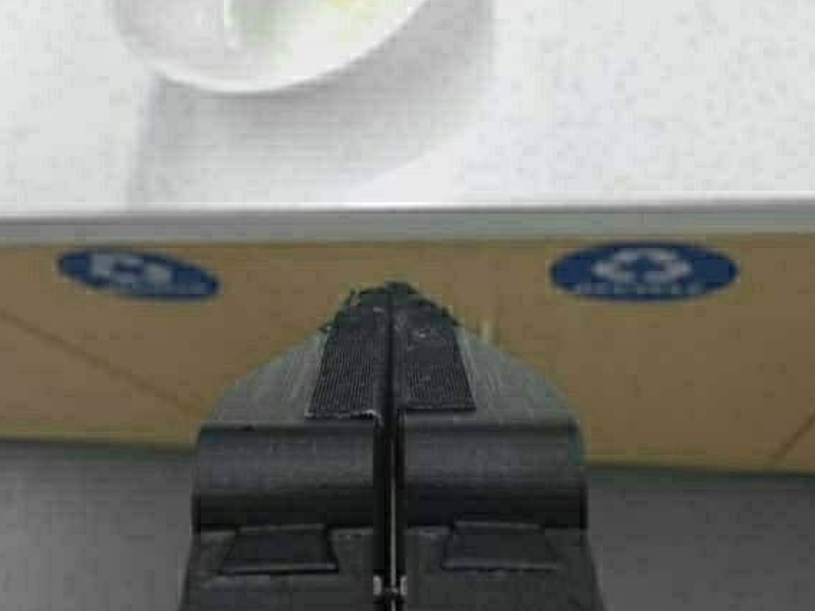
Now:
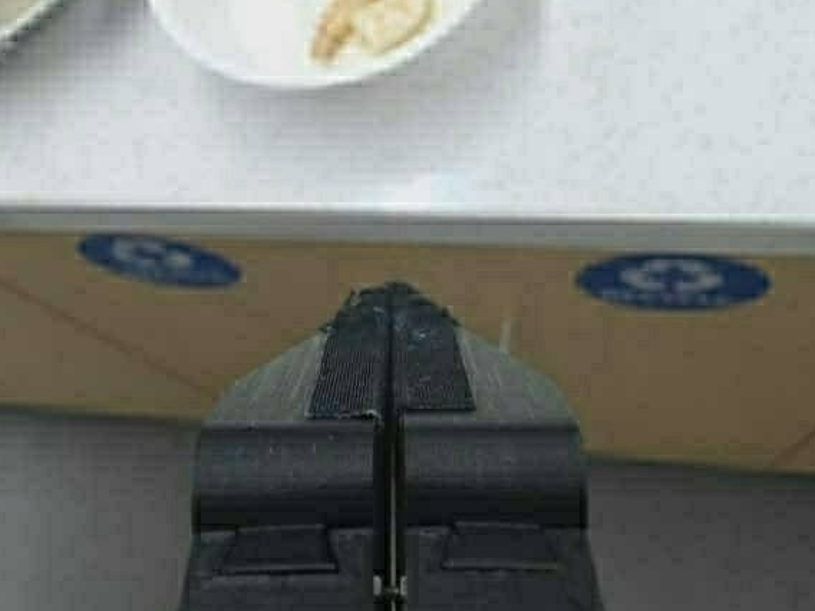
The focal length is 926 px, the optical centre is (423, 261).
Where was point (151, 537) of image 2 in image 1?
[151, 565]
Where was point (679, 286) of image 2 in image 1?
[649, 276]
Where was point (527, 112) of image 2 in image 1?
[485, 105]
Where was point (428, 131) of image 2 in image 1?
[390, 128]
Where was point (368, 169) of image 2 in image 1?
[332, 168]
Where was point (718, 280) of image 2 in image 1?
[685, 269]
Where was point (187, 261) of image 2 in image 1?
[164, 274]
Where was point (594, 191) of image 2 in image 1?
[553, 178]
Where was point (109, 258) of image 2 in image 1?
[87, 274]
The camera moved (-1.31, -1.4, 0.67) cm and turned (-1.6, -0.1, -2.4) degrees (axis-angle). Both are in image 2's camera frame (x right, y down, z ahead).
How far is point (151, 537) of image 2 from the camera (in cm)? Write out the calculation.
Match in image 1: (151, 565)
Lens distortion: small
Without the rotation = (151, 565) rotated by (1.6, 0.1, 2.4) degrees = (143, 525)
Shift in y = 525 - 537 = -12 px
Pixels from centre = 525 - 261 = 264 px
Depth = (focal length · move down - pixels from centre · move ahead) / shift = (926 · (-1.4) - 264 · 0.67) / (-12) = (-1296.4 - 176.88) / (-12) = -1473.28 / (-12) = 122.8 cm
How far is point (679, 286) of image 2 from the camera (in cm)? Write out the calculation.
Match in image 1: (649, 276)
Lens distortion: small
Without the rotation = (649, 276) rotated by (1.6, 0.1, 2.4) degrees = (650, 260)
Shift in x = 650 - 679 = -29 px
Pixels from centre = 650 - 423 = 227 px
Depth = (focal length · move right - pixels from centre · move ahead) / shift = (926 · (-1.31) - 227 · 0.67) / (-29) = (-1213.06 - 152.09) / (-29) = -1365.15 / (-29) = 47.1 cm
